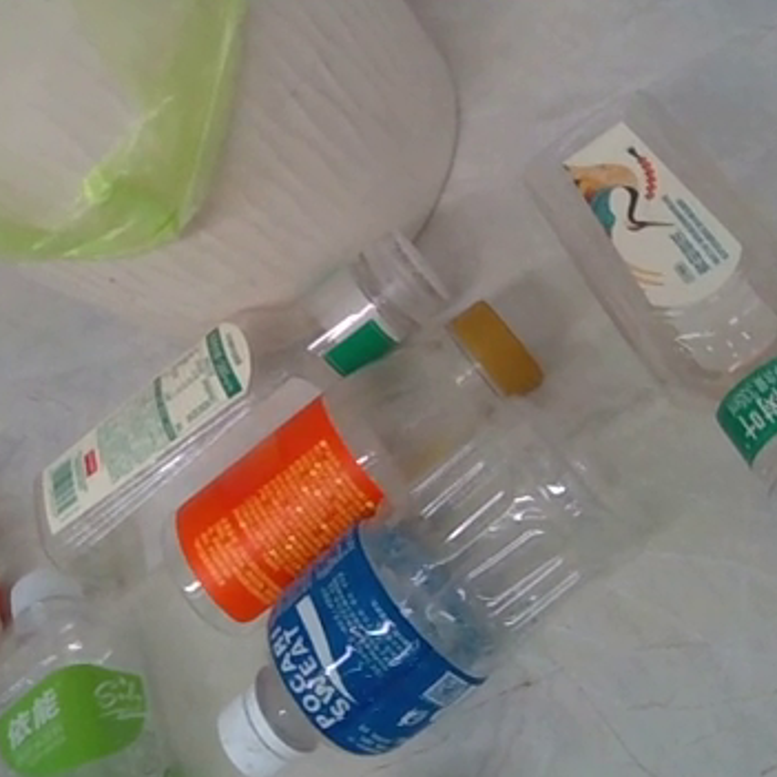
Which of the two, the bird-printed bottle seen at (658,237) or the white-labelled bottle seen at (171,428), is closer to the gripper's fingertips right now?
The bird-printed bottle.

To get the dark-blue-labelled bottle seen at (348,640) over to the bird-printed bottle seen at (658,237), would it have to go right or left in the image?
Right.

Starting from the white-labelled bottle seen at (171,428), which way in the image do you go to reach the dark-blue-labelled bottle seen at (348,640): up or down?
Down.

